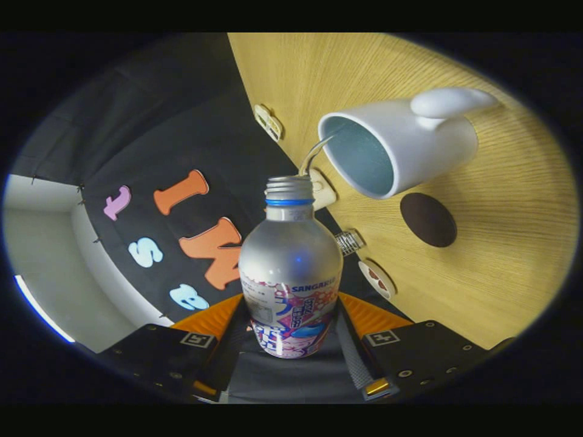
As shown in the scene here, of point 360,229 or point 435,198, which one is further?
point 360,229

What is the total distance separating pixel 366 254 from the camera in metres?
0.606

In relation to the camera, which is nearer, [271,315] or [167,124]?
[271,315]

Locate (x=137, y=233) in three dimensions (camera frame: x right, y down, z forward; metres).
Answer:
(-0.820, 0.081, 0.830)

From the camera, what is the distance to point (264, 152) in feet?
2.722

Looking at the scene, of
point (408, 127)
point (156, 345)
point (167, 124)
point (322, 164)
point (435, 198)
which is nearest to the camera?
point (156, 345)

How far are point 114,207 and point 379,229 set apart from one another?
1.251 metres

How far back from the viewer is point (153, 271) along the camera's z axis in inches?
34.41

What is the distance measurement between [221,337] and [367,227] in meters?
0.448

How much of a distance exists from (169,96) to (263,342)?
1101 mm

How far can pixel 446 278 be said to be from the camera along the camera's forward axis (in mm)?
233

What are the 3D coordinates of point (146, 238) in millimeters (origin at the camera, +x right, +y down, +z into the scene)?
(-762, 114, 840)

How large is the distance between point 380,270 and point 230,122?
2.956 feet

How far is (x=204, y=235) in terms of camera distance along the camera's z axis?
871 mm

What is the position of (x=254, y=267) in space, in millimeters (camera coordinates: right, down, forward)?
(-20, 30, 103)

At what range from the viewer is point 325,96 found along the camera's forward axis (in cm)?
24.3

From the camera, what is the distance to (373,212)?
380mm

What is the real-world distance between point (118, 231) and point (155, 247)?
0.300m

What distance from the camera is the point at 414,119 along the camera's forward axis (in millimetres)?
89

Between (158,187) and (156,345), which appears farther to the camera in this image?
(158,187)

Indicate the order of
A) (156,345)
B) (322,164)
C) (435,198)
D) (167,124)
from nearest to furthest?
1. (156,345)
2. (435,198)
3. (322,164)
4. (167,124)

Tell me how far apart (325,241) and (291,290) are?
0.037 m

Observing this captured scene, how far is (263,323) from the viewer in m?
0.112
